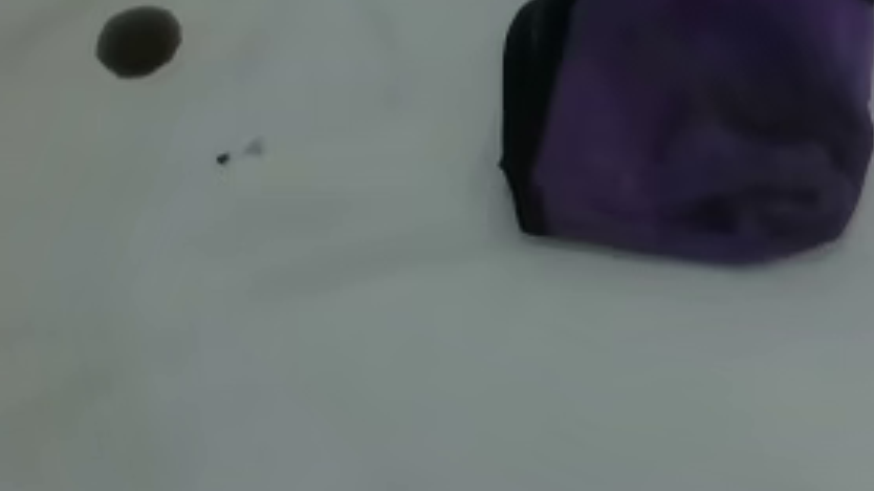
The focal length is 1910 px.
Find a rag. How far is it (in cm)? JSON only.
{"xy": [702, 102], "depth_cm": 56.7}
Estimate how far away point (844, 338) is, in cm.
54.7
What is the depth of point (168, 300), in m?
0.575
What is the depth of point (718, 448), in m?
0.531
